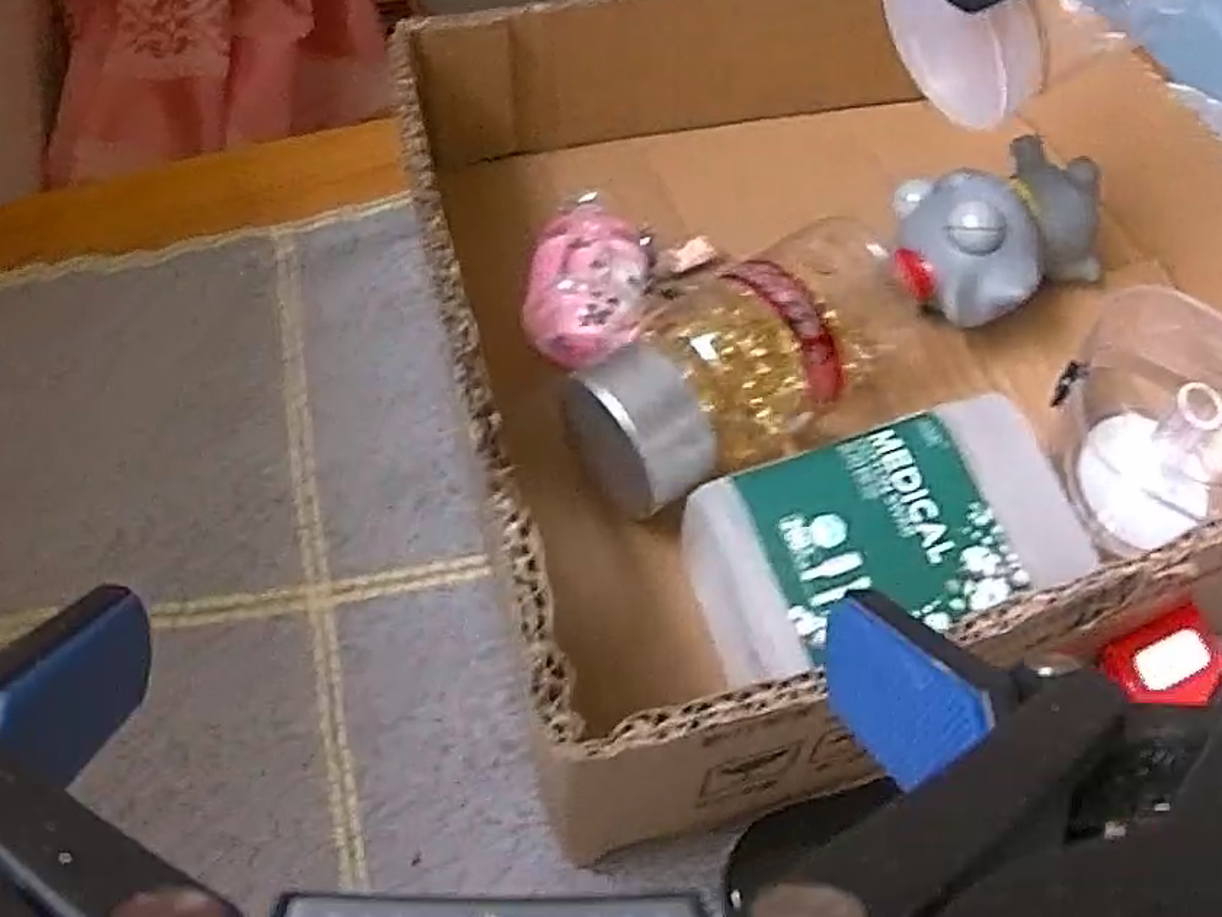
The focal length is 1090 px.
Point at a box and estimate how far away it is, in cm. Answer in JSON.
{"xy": [738, 109], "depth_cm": 39.4}
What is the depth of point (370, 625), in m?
0.28
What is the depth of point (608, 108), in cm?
38.2
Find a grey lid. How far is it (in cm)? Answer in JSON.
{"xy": [633, 418], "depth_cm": 24.5}
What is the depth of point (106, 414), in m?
0.32
